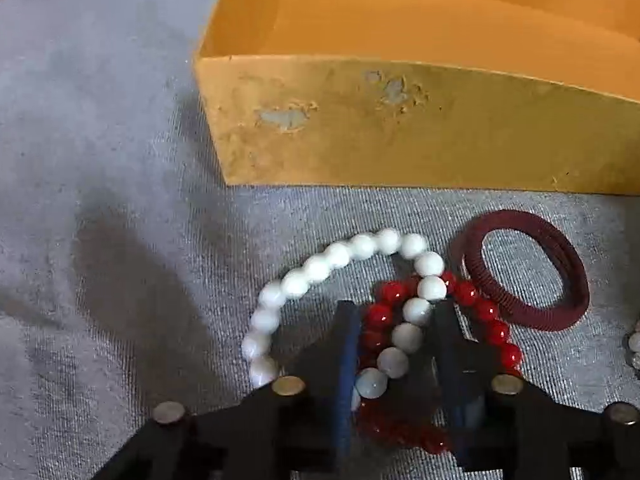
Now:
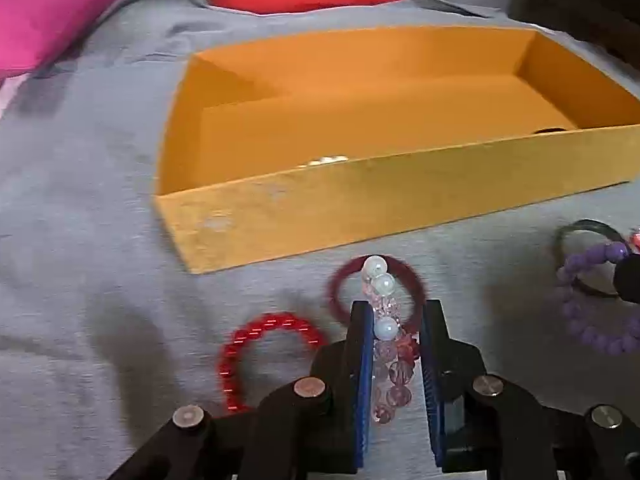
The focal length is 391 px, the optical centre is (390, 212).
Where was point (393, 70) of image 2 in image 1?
out of view
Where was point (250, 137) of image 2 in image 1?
[329, 24]
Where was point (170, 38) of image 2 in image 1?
out of view
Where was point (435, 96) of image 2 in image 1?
[547, 22]
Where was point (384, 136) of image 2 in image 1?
[501, 53]
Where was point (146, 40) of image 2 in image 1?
out of view
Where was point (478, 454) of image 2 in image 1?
on the gripper
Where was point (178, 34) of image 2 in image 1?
out of view
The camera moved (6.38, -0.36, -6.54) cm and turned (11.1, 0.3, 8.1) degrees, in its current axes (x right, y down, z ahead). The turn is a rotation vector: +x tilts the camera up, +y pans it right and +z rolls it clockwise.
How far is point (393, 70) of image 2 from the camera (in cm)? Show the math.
In image 1: out of view, so can't triangulate
Estimated depth ≈ 37.1 cm
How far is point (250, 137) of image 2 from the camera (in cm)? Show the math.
In image 1: (329, 24)
Lens distortion: too large to triangulate
Estimated depth ≈ 30.4 cm
